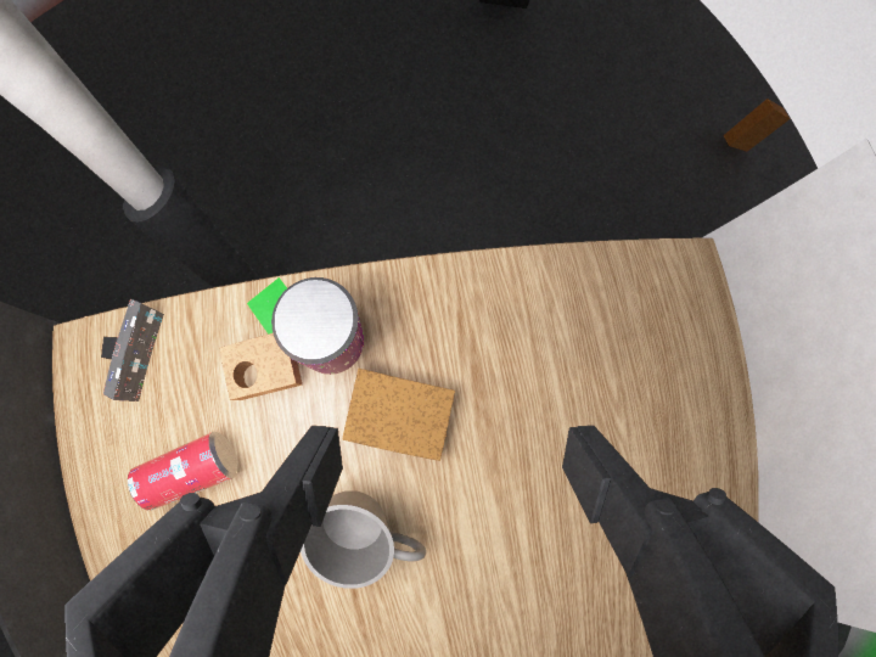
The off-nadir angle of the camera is 14 degrees.
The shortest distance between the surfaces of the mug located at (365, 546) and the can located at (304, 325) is 12.2 centimetres.
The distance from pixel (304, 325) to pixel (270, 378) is 10.0 centimetres.
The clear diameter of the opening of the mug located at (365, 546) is 7.7 centimetres.
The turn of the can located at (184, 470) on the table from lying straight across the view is 26 degrees.
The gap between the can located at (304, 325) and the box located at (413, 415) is 1.0 centimetres.
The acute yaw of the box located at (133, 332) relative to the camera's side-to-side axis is 75 degrees.
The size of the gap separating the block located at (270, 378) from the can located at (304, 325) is 0.5 centimetres.
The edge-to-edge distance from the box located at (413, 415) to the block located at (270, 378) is 5.8 centimetres.
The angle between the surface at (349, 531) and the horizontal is 0 degrees.
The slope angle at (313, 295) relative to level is 0 degrees.
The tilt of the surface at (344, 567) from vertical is 4 degrees.
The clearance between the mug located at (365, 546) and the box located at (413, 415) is 5.4 centimetres.
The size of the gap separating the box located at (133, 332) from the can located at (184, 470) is 7.4 centimetres.
